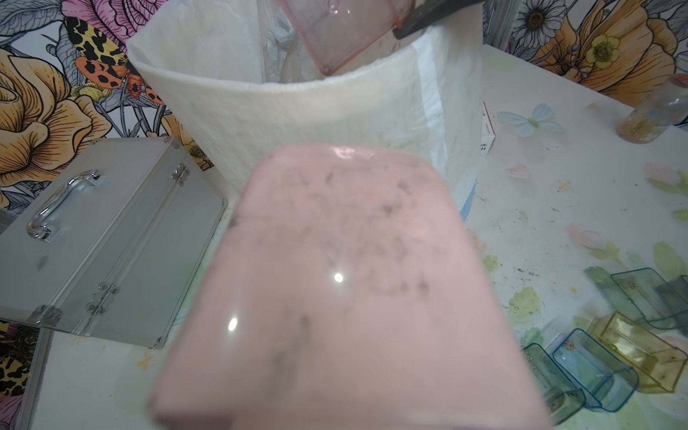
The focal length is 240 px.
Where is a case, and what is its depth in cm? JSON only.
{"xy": [104, 247], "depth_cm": 27.8}
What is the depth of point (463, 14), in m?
0.145
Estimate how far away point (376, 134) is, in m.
0.135
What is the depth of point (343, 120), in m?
0.126
